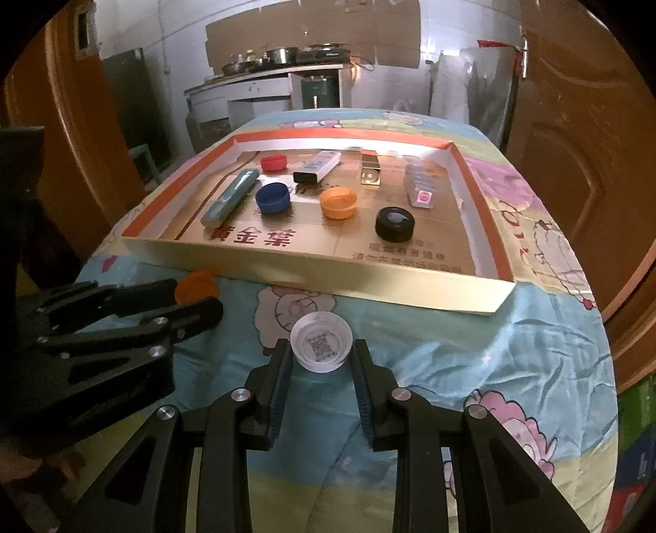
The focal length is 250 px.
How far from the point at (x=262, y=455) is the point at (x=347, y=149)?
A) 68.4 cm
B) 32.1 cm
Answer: B
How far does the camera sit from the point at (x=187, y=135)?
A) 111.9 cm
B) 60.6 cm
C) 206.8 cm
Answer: C
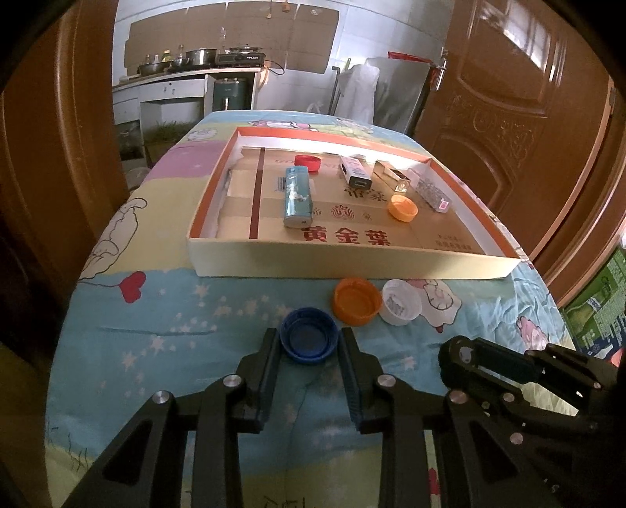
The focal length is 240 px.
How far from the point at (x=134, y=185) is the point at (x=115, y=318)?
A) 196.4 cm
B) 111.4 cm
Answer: B
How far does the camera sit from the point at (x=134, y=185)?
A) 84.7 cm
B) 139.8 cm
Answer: A
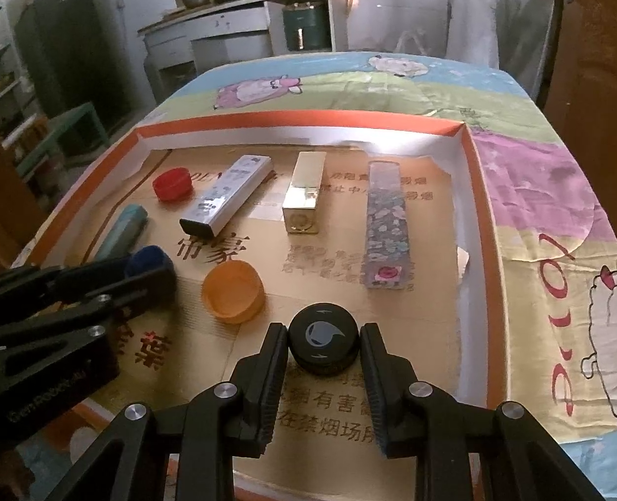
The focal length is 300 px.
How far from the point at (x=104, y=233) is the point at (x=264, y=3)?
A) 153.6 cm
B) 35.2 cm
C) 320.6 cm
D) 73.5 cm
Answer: A
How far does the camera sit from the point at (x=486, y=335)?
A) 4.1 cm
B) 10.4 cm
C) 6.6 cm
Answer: B
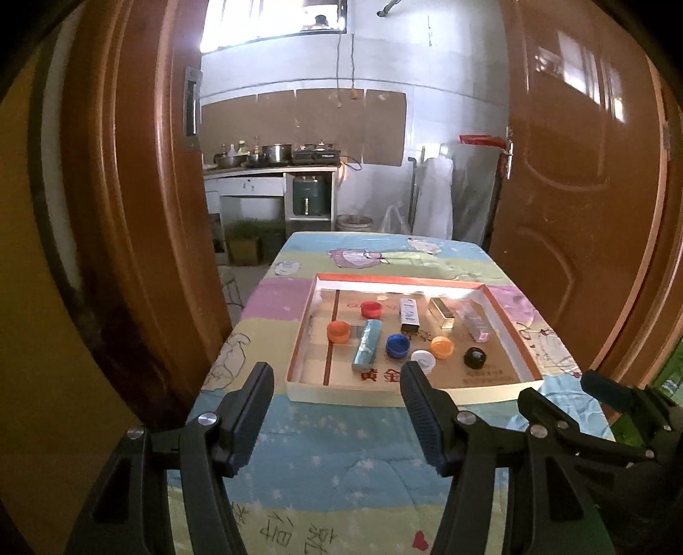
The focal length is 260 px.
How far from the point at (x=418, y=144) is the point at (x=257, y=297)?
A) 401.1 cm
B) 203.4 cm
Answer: B
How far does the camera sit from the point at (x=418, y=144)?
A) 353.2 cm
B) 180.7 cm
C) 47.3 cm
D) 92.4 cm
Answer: B
